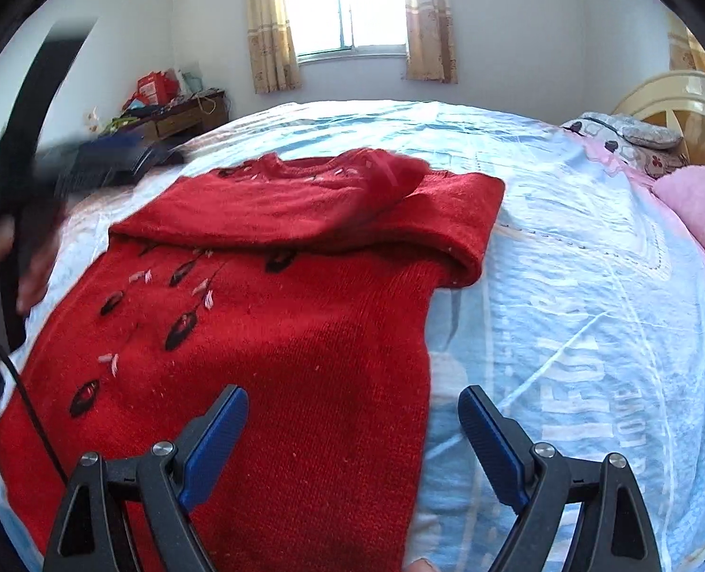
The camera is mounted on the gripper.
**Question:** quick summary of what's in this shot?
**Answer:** A red knit sweater is being folded on a bed with a light blue cover, with black and blue grippers in view.

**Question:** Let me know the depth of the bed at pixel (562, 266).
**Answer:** About 17.8 cm.

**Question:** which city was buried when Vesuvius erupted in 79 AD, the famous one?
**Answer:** Pompeii

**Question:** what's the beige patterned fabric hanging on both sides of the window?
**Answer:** It's a pair of curtains.

